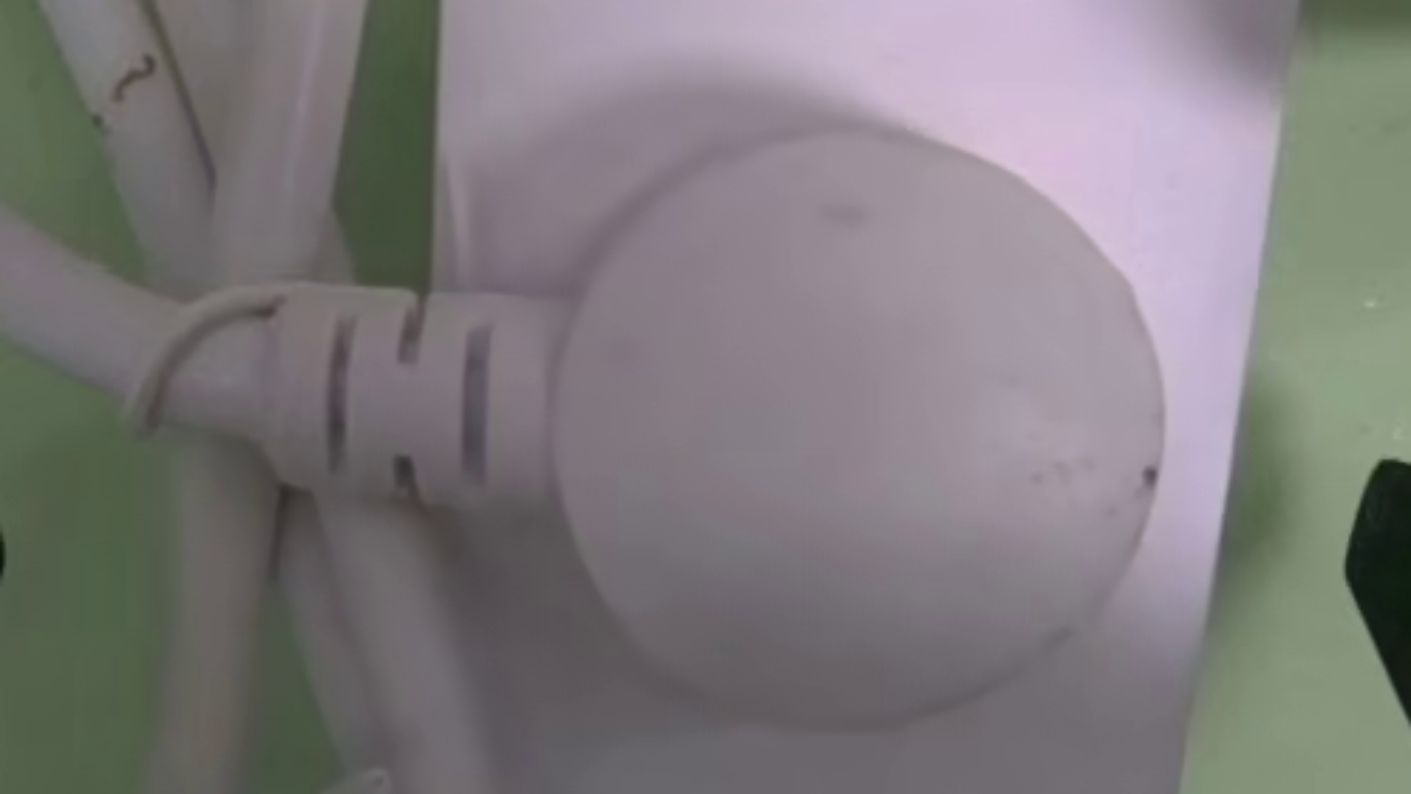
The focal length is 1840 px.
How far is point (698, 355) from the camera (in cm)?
9.2
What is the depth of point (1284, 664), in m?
0.142
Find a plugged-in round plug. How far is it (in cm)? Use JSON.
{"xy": [851, 361], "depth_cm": 9.2}
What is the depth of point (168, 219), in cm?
12.1
